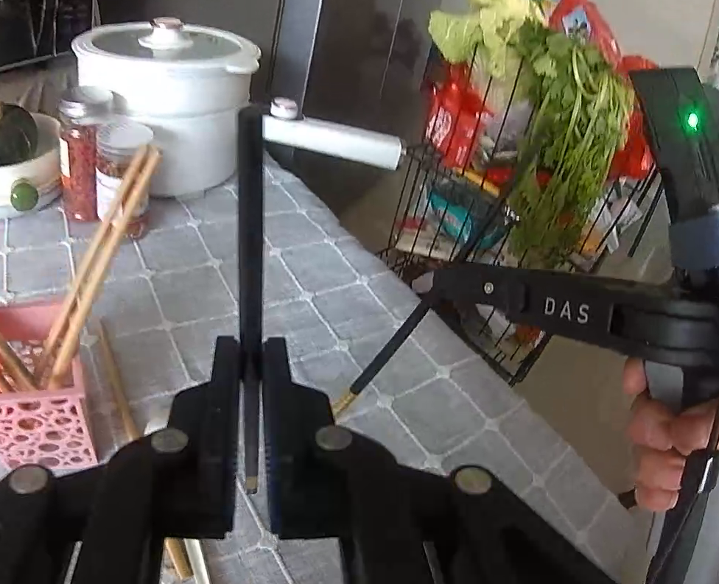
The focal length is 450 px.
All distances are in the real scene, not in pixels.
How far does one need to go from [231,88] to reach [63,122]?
0.189m

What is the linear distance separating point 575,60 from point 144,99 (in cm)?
42.2

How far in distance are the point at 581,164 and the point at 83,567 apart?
0.451m

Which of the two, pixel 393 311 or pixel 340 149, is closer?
pixel 393 311

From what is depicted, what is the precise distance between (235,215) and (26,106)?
1.356ft

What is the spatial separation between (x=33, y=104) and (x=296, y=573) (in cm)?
72.9

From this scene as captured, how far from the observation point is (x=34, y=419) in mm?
200

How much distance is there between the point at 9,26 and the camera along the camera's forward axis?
0.400 meters

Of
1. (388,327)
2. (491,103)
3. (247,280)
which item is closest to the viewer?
(247,280)

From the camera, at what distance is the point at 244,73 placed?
1.404 feet

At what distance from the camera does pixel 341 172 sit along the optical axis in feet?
3.397

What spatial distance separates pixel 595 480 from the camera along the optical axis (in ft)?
1.193

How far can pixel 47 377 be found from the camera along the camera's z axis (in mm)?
230

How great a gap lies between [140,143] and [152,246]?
11.5 centimetres

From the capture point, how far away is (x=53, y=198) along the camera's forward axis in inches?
16.59

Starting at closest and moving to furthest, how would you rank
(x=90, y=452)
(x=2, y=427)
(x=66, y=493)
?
(x=66, y=493) → (x=2, y=427) → (x=90, y=452)

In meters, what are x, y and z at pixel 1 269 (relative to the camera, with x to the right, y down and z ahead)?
(-0.340, -0.012, 0.338)

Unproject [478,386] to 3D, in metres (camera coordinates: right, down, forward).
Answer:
(0.116, 0.090, 0.418)

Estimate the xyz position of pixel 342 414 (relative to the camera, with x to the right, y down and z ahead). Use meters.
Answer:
(-0.011, 0.099, 0.359)

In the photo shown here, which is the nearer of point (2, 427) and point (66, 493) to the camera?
point (66, 493)

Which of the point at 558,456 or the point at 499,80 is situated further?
the point at 499,80

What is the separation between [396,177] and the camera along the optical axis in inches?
57.15

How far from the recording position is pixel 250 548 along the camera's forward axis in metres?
0.255
